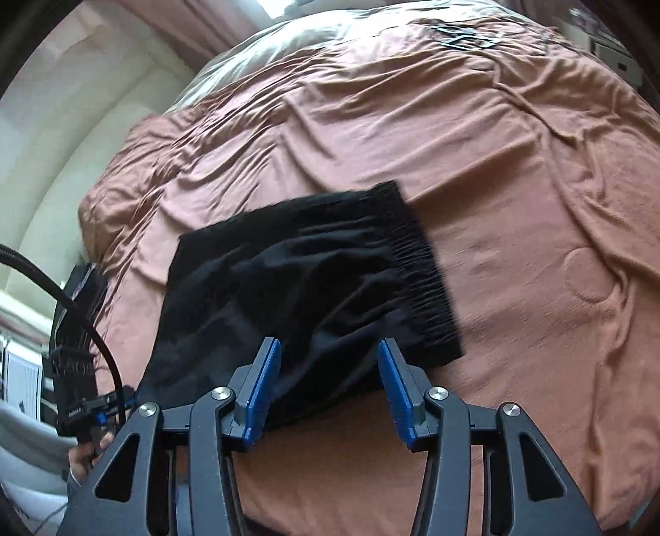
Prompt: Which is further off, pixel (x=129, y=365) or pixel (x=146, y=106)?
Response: pixel (x=146, y=106)

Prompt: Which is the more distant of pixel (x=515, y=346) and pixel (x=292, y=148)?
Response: pixel (x=292, y=148)

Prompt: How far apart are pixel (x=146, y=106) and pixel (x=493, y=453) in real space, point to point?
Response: 160.7 centimetres

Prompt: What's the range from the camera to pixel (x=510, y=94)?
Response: 26.3 centimetres

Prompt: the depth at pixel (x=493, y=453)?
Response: 5.8 centimetres

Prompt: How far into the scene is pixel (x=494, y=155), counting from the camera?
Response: 23.7 centimetres

